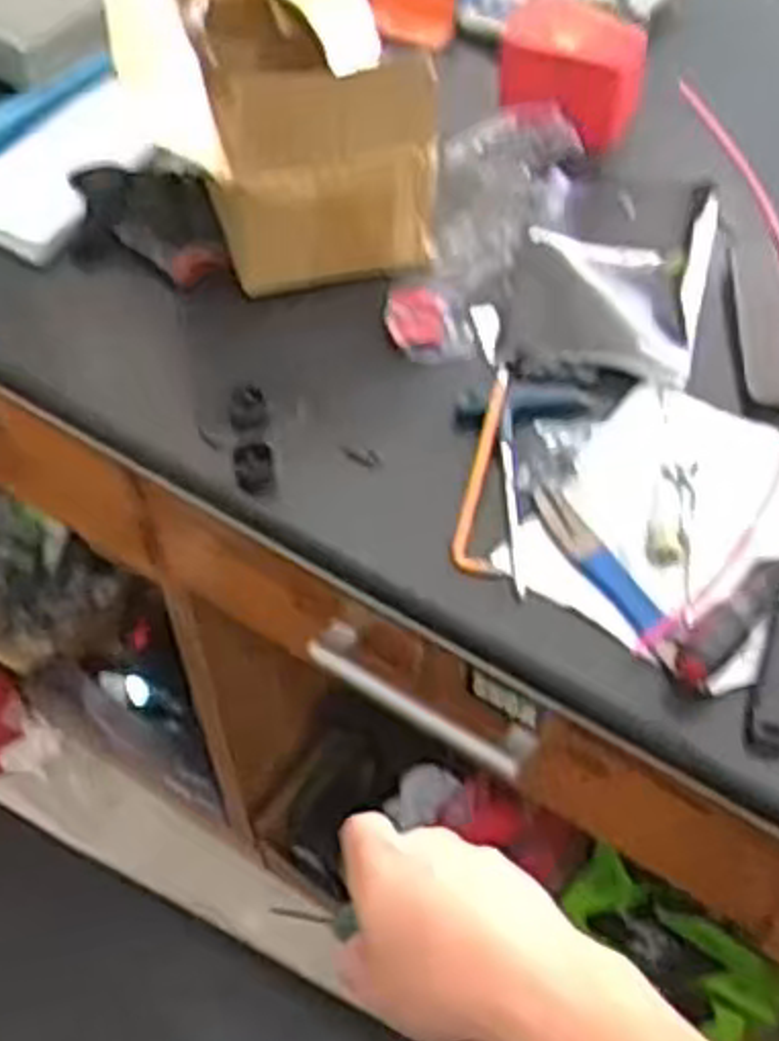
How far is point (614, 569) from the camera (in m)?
0.786
